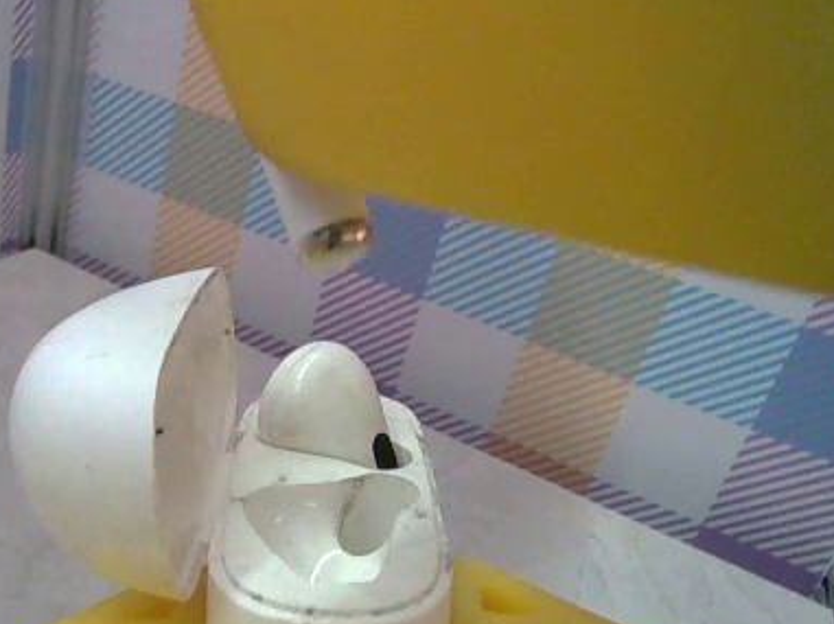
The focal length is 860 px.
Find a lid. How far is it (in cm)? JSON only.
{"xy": [123, 401], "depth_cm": 6.5}
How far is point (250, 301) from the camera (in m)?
0.79
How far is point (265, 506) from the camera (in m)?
0.07
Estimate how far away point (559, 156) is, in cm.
4.2
